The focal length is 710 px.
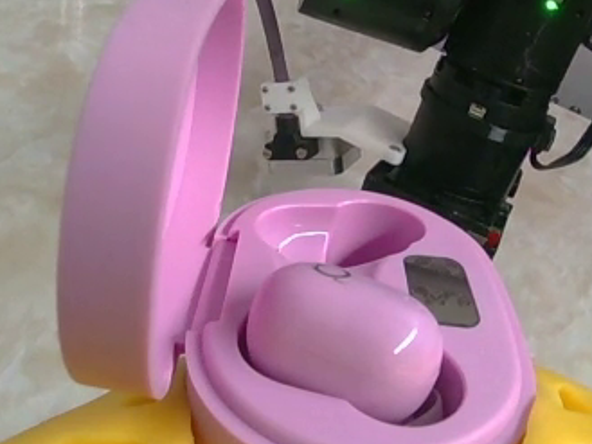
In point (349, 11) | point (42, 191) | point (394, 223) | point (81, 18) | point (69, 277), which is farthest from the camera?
point (81, 18)

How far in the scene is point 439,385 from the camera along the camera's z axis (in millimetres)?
79

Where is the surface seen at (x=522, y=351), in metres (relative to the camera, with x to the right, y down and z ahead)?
(0.026, 0.015, 0.081)

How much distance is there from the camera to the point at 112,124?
6.6cm

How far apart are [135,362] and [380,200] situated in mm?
48

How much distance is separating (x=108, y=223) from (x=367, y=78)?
56.1cm

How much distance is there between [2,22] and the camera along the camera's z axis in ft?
1.757

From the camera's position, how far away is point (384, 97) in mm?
592

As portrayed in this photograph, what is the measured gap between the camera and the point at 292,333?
73 millimetres

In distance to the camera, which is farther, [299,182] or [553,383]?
[299,182]

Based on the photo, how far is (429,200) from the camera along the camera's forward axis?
1.026 feet

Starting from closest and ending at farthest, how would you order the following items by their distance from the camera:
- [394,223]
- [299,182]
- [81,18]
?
[394,223] → [299,182] → [81,18]

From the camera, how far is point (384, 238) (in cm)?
10.7

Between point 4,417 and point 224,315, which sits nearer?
point 224,315

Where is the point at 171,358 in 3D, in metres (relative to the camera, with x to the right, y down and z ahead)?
(-0.013, 0.015, 0.080)

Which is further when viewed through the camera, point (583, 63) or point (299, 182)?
point (583, 63)

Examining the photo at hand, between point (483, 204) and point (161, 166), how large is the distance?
0.909ft

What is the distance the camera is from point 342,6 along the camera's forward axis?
0.284 meters

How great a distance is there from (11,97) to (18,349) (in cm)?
20.0

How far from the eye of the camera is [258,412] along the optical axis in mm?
70

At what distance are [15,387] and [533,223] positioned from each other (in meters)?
0.355

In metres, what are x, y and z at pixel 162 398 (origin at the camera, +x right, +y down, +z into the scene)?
(-0.014, 0.018, 0.078)
